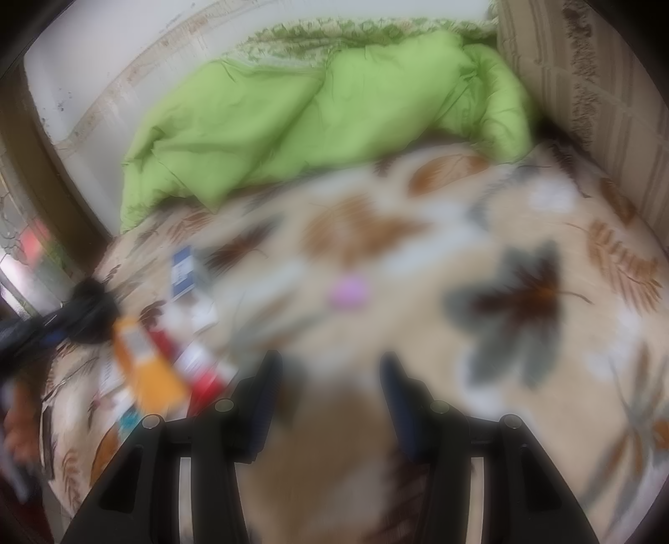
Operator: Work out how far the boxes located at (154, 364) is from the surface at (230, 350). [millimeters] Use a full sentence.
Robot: As the crow flies, the boxes located at (154, 364) to the surface at (230, 350) is 81 mm.
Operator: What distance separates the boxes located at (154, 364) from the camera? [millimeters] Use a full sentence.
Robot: Along the camera's viewing axis, the boxes located at (154, 364) are 166 mm out.
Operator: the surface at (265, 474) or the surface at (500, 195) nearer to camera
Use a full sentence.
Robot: Looking at the surface at (265, 474) and the surface at (500, 195), the camera sits closer to the surface at (265, 474).
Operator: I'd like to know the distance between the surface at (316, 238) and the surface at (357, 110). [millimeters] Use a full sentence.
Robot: The estimated distance from the surface at (357, 110) to the surface at (316, 238) is 278 mm.
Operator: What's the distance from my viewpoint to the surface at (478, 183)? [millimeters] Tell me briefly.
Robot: The depth of the surface at (478, 183) is 292 mm.
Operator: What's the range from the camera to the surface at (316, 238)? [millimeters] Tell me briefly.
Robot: The surface at (316, 238) sits 307 mm from the camera.
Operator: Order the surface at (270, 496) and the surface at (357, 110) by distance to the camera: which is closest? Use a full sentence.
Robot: Between the surface at (270, 496) and the surface at (357, 110), the one that comes first in depth is the surface at (270, 496).
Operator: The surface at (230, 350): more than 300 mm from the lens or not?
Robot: No
